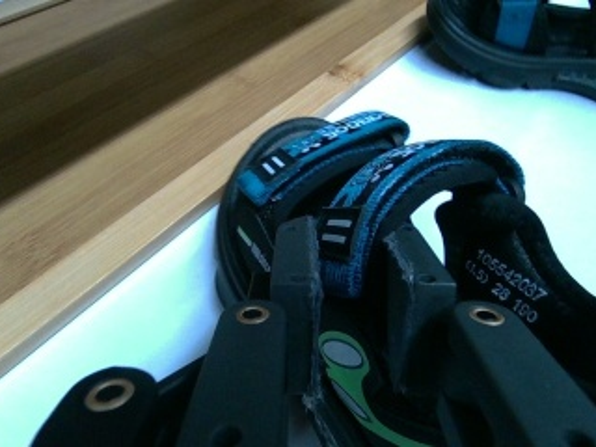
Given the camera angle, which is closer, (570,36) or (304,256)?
(304,256)

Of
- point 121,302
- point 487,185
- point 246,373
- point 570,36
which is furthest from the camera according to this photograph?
point 570,36

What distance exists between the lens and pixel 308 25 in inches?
11.41

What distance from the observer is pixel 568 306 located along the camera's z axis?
0.272 ft

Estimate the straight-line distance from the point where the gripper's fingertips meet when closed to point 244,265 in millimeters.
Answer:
38

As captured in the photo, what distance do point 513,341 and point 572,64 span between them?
257 millimetres

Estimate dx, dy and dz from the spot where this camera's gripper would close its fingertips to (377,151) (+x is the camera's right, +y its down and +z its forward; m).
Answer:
(0.016, -0.033, 0.032)

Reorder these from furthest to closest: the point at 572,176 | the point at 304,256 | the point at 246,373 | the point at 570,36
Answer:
the point at 570,36 → the point at 572,176 → the point at 304,256 → the point at 246,373

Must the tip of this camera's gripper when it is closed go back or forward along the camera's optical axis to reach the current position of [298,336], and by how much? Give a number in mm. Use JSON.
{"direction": "back", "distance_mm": 36}

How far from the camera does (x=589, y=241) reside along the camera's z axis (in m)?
0.196

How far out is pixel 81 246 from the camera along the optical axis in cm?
17.4

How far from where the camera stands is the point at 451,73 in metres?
0.270

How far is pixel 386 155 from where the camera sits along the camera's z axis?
0.333ft

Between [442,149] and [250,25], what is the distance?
0.772ft

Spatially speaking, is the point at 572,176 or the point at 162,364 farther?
the point at 572,176

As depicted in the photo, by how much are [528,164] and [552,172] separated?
0.045 ft

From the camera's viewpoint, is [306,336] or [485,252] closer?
[306,336]

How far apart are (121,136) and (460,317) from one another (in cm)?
20.2

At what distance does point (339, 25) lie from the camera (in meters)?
0.292

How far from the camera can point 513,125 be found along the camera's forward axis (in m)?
0.242

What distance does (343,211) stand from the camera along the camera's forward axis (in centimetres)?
9.3

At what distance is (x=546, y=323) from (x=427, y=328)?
0.032 metres

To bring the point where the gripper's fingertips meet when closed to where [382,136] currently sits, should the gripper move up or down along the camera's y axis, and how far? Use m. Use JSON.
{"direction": "up", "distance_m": 0.040}

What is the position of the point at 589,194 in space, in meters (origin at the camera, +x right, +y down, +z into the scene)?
(0.158, -0.016, 0.213)

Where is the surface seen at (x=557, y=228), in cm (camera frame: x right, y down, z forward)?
(13.2, 0.2, 20.1)

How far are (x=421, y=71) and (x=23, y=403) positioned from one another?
0.275 meters

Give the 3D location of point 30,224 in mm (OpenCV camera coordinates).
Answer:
(-119, 0, 182)
